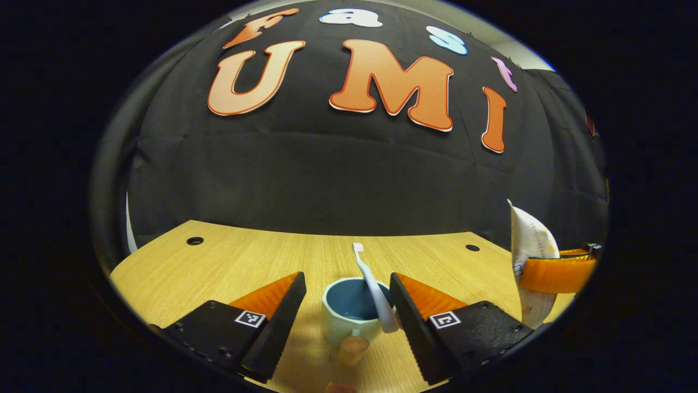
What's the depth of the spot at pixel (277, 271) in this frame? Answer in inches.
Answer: 13.2 in from the camera.
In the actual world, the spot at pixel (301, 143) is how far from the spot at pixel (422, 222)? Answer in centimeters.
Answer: About 49.6 cm, straight-line.
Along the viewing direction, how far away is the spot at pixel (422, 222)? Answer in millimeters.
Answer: 582 mm.
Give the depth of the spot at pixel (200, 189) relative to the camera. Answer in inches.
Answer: Roughly 16.9 in.
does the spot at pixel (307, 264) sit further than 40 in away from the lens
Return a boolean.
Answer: False
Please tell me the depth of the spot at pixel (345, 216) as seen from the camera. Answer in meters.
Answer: 0.531 m from the camera.
